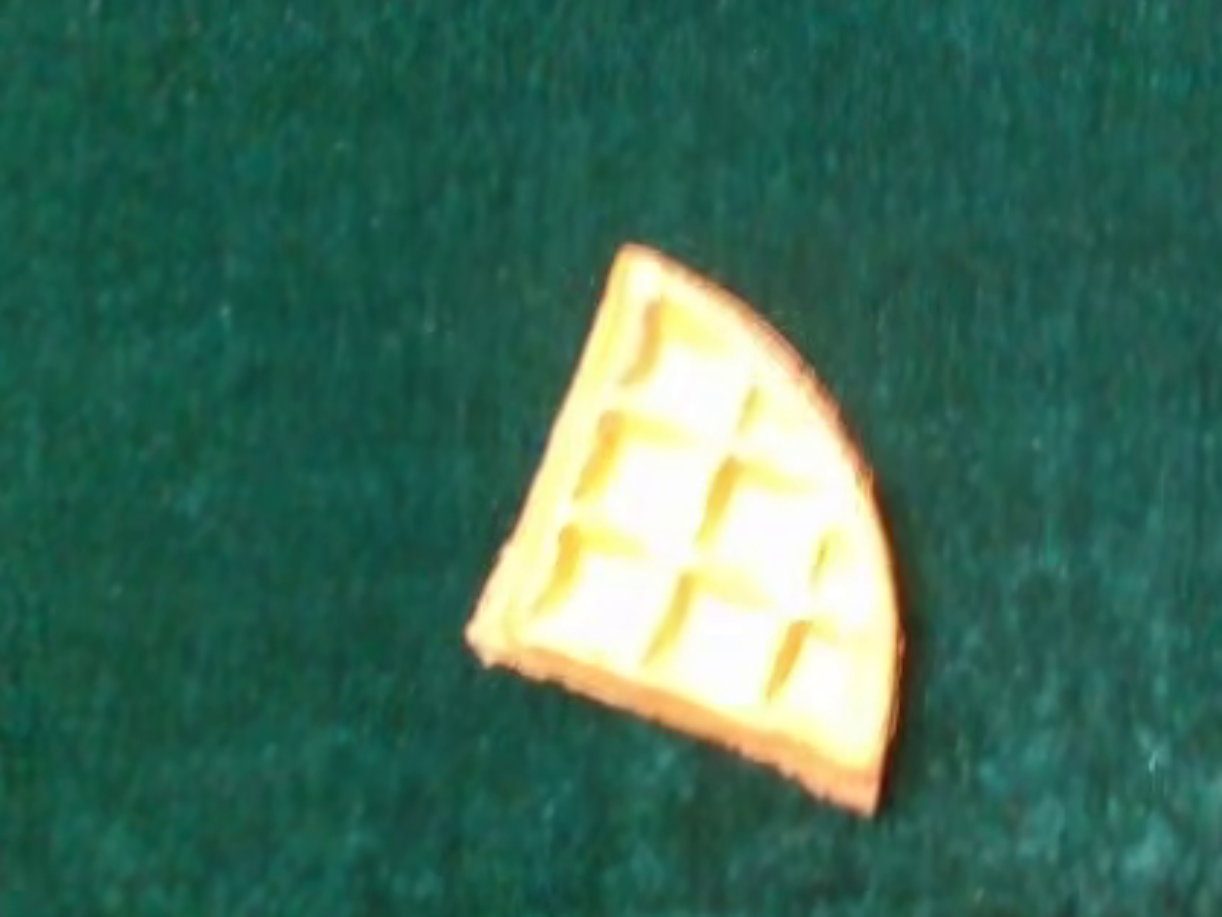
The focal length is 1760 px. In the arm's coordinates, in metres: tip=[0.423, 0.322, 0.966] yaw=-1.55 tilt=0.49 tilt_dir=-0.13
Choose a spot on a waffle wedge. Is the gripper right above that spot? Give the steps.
Waffle wedge: pixel (702, 540)
Going straight down, the gripper lands at: (560, 591)
Offset right in the image: about 0.027 m
Offset up in the image: about 0.009 m
Image right, in the arm's axes = (cos(yaw), sin(yaw)) = (cos(-1.55), sin(-1.55)) = (0.021, -1.000)
Image up, in the arm's axes = (-sin(yaw), cos(yaw)) = (1.000, 0.021)
Move = offset right * image right + offset up * image up = 0.027 * (0.021, -1.000) + 0.009 * (1.000, 0.021) = (0.010, -0.027) m
New position = tip + move = (0.423, 0.322) + (0.010, -0.027) = (0.433, 0.295) m
Length of the move = sqrt(0.010^2 + (-0.027)^2) = 0.029 m
Lined up (within 0.02 m)? 0.029 >= 0.02, so no
